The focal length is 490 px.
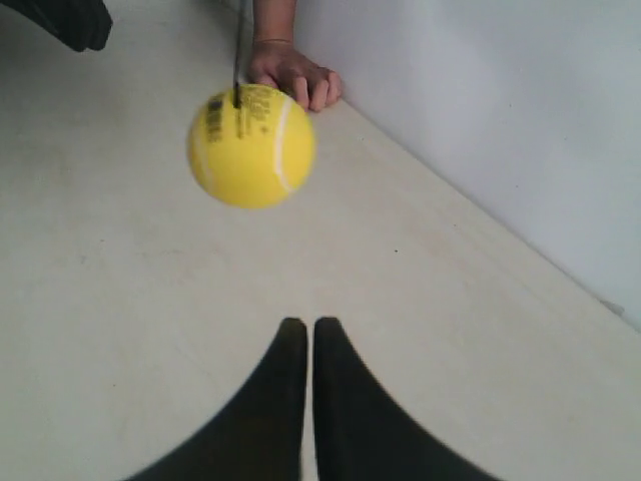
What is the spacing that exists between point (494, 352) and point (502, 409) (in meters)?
0.047

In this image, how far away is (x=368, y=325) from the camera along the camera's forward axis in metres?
0.367

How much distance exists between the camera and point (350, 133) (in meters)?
0.597

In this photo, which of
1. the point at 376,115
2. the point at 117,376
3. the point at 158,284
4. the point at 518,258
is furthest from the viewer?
the point at 376,115

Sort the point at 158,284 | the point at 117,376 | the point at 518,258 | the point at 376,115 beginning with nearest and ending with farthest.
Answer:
the point at 117,376, the point at 158,284, the point at 518,258, the point at 376,115

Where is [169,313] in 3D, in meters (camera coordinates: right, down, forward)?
(-0.102, 0.064, 0.339)

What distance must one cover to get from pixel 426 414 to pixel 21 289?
0.278 m

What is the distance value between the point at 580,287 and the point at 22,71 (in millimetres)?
617

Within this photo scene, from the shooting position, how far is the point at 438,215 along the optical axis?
0.498 metres

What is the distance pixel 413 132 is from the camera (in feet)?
1.905

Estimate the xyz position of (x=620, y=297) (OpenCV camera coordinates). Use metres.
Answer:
(0.264, 0.068, 0.436)

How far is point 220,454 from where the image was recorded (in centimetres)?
6.4

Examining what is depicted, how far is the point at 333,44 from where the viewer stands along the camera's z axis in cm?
65.6

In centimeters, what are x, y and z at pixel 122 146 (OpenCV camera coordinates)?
(-19.0, -7.0, 47.9)

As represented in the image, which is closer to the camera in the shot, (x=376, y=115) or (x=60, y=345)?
(x=60, y=345)

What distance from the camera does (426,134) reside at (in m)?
0.564

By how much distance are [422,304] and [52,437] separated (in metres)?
0.263

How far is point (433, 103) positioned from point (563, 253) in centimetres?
20.5

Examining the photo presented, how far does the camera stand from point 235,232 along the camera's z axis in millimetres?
416

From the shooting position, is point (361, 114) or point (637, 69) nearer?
point (637, 69)

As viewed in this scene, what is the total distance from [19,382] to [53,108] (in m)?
0.318

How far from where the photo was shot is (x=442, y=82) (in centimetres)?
53.0

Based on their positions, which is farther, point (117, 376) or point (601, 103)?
point (601, 103)
